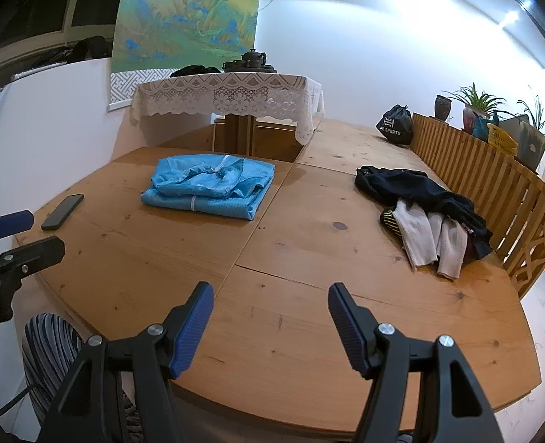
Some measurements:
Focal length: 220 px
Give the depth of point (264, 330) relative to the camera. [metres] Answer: 0.251 m from the camera.
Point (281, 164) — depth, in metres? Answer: 0.705 m or so.
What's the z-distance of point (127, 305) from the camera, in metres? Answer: About 0.250 m.
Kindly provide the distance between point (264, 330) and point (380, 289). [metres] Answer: ~0.193 m
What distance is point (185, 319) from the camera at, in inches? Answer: Looks like 3.2 in.
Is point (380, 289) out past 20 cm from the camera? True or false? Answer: True.
